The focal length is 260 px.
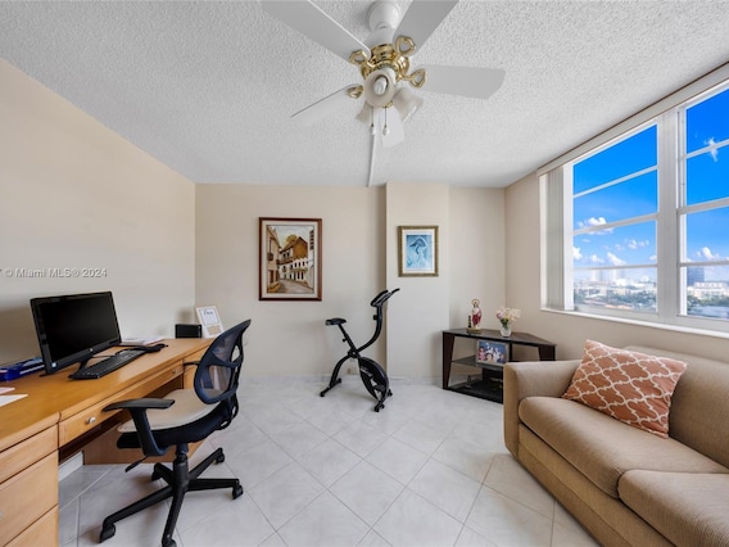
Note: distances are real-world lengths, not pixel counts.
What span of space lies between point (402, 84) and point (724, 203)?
208 cm

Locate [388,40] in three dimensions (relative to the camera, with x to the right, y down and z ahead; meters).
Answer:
(0.09, -0.97, 1.09)

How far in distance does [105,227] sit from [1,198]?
61 centimetres

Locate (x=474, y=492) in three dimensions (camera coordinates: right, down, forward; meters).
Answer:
(0.65, 1.32, 1.60)

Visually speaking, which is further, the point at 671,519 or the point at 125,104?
the point at 125,104

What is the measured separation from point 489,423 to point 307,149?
116 inches

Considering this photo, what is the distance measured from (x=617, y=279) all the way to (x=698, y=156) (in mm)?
961

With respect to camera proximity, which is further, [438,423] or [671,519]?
[438,423]

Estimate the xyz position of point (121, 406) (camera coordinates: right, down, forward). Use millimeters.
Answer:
(-1097, 595, 1110)

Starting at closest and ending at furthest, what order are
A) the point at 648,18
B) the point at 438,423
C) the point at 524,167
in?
the point at 648,18 < the point at 438,423 < the point at 524,167

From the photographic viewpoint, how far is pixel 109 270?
194cm

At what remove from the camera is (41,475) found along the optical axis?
34.8 inches

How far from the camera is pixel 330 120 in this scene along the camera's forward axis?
1891mm

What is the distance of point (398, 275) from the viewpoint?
10.4ft

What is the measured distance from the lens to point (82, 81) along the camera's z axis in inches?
57.0

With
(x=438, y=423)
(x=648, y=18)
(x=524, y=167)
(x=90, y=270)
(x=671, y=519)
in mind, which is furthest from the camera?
(x=524, y=167)

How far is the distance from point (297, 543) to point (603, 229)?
3221mm

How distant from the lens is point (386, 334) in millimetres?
3191

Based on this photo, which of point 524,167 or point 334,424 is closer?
point 334,424

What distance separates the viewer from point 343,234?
327 cm

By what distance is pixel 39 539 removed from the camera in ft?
2.83

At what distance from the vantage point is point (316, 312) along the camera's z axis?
127 inches

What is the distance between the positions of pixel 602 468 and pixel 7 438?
2.31m
